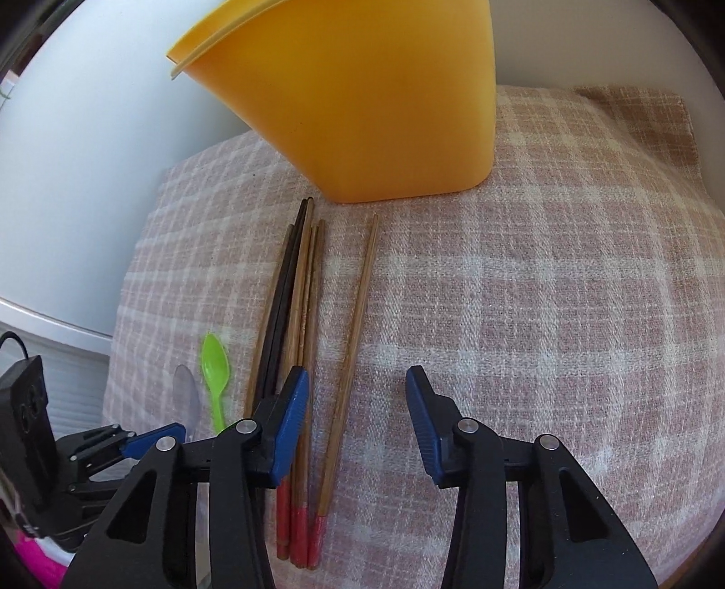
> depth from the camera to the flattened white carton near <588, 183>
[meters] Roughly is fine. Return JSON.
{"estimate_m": null}
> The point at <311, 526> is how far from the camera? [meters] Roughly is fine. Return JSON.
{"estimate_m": 0.11}
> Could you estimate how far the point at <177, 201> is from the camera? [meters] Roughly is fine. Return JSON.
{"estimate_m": 0.28}
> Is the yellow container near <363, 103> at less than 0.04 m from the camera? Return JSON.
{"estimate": false}
